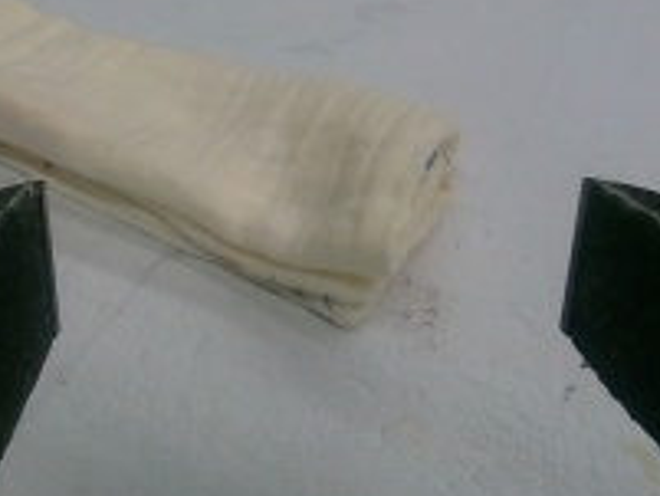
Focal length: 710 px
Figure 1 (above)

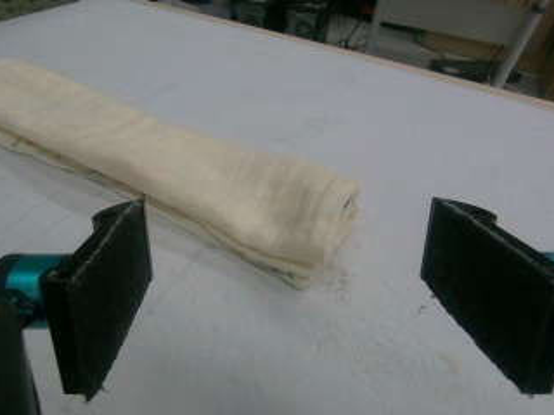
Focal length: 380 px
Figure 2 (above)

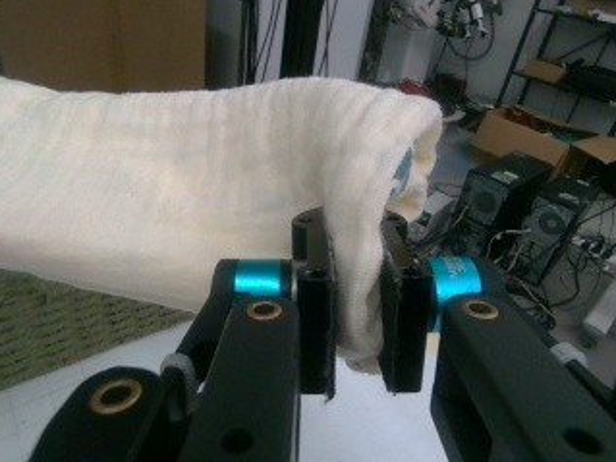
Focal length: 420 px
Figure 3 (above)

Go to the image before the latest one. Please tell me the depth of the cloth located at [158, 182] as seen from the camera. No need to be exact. 0.20m
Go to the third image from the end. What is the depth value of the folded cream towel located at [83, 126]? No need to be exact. 0.19m
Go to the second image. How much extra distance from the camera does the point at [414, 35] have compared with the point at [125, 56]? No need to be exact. 2.14m
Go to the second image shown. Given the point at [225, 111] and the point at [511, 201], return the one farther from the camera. the point at [225, 111]
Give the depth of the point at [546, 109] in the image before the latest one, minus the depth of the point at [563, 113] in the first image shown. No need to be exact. 0.11m
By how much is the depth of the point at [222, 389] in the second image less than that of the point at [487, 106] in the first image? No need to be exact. 0.11m
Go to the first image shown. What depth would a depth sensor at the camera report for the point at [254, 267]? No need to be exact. 0.19m
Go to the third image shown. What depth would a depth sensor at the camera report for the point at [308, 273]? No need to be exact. 0.08m
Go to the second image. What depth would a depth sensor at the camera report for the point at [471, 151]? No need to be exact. 0.30m
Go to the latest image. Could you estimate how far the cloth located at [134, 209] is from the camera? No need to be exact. 0.14m
